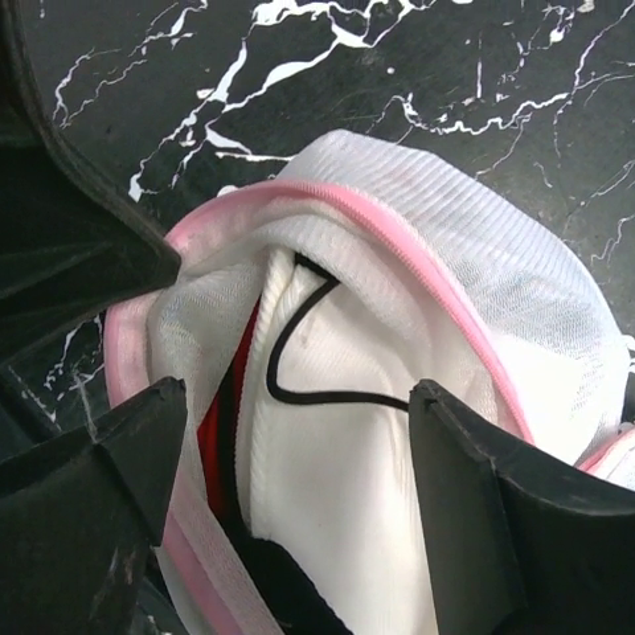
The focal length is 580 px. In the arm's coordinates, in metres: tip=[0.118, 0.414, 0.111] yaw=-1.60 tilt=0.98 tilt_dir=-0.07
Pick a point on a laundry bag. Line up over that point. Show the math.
Laundry bag: pixel (375, 281)
Going straight down, the gripper lands at: (292, 390)
Gap right in the picture ≈ 0.021 m
Gap up in the picture ≈ 0.029 m
Picture right, in the arm's axes = (cos(yaw), sin(yaw)) = (cos(-1.60), sin(-1.60)) = (-0.029, -1.000)
Picture up, in the arm's axes = (-sin(yaw), cos(yaw)) = (1.000, -0.029)
Move = gap right × picture right + gap up × picture up = 0.021 × (-0.029, -1.000) + 0.029 × (1.000, -0.029) = (0.028, -0.022) m
Target = tip + move = (0.118, 0.414) + (0.028, -0.022) = (0.146, 0.392) m
Distance to move = √(0.028² + (-0.022)²) = 0.036 m
Already lined up (within 0.02 m)? 0.036 ≥ 0.02, so no
